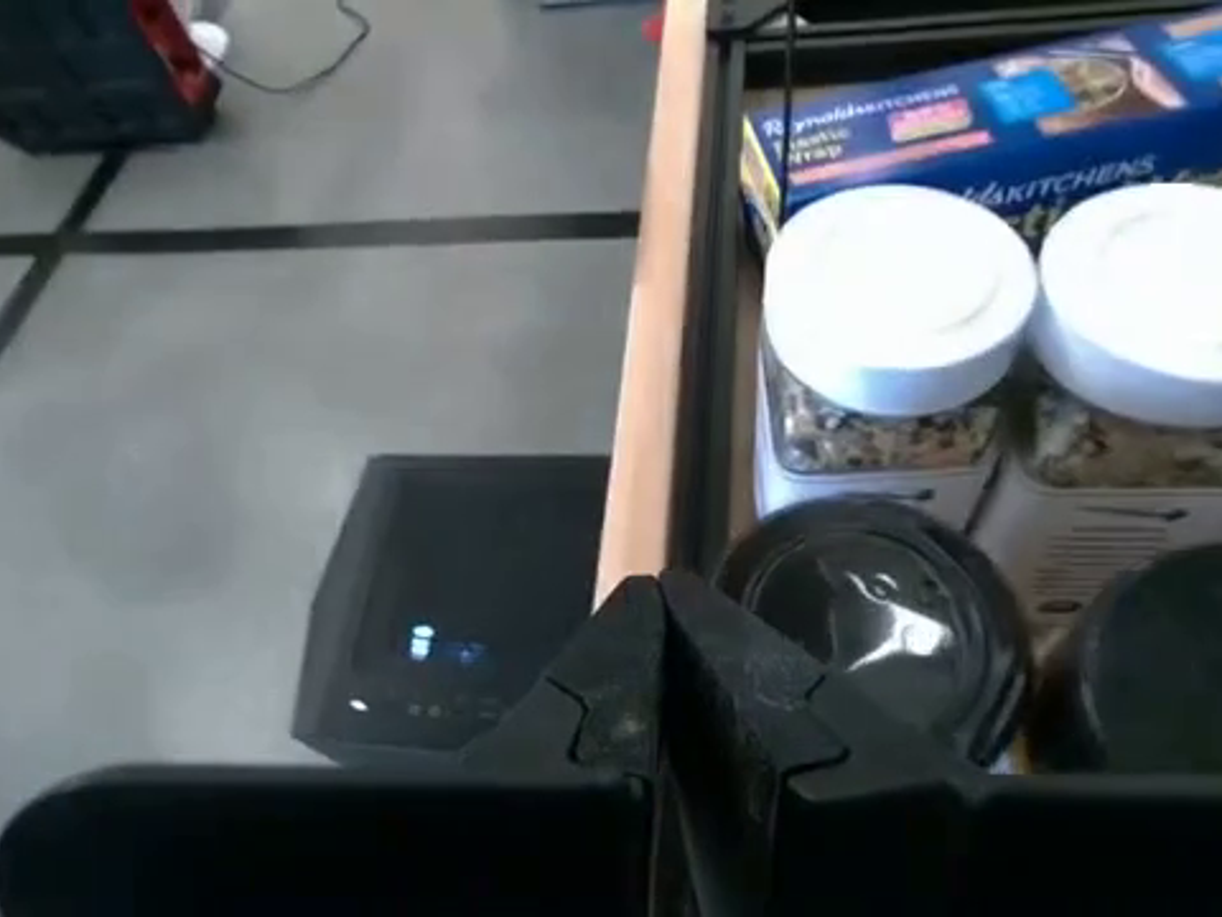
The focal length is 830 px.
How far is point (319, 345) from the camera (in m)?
1.497
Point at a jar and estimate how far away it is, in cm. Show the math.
Position in the image: (899, 284)
Edges: (762, 346), (1012, 359)
Apparent size = √((1012 - 762)² + (359 - 346)²) = 250 px
Physical size ≈ 4.0 cm
Distance = focal length · physical size / apparent size = 830 · 4.0 / 250 = 13.3 cm
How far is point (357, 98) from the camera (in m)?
1.910
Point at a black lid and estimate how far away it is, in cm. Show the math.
Position in the image: (871, 584)
Edges: (771, 518), (1025, 692)
Apparent size = √((1025 - 771)² + (692 - 518)²) = 308 px
Physical size ≈ 4.0 cm
Distance = focal length · physical size / apparent size = 830 · 4.0 / 308 = 10.8 cm
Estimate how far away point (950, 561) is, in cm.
11.5
